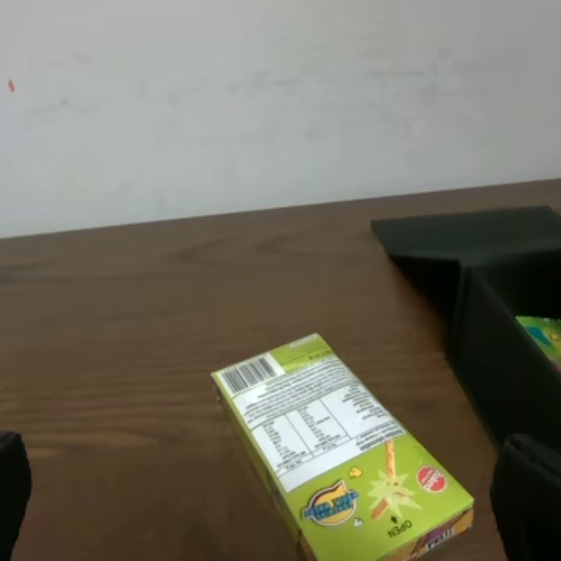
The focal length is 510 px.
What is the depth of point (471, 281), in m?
0.313
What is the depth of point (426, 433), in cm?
30.8
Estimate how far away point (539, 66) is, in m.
0.553
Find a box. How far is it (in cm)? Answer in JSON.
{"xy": [371, 501], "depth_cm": 24.2}
